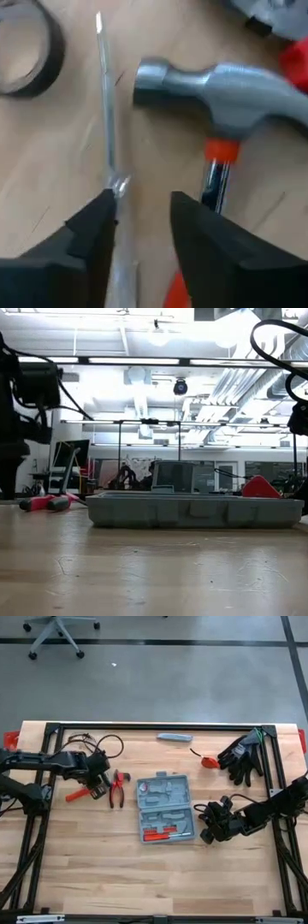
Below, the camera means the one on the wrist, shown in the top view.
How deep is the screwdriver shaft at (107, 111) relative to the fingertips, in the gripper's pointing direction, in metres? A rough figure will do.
About 0.02 m
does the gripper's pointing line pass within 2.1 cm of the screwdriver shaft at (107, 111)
No
